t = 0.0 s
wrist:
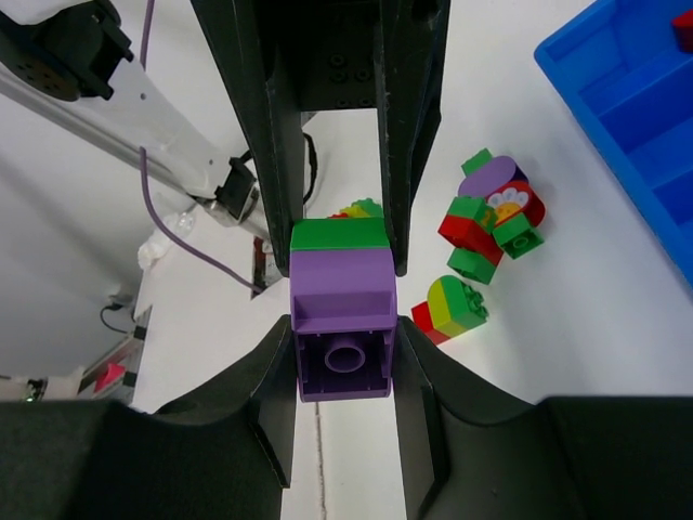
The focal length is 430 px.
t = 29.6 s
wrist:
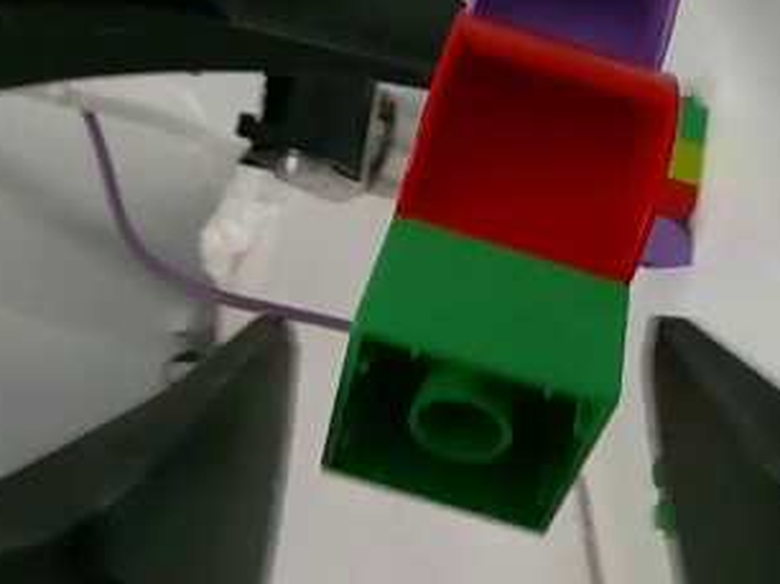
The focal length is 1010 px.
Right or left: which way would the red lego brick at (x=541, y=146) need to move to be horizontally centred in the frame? left
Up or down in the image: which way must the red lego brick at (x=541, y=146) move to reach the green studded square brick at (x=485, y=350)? down
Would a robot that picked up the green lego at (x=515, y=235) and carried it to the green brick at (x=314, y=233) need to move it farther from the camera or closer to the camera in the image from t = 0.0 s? closer
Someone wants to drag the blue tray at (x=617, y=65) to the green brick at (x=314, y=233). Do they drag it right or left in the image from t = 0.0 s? left
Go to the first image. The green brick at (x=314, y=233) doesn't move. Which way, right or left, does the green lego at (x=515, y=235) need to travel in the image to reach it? left
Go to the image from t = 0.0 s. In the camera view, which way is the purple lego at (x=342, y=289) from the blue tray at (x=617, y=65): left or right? left
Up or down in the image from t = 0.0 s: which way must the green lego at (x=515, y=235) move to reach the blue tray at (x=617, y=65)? up
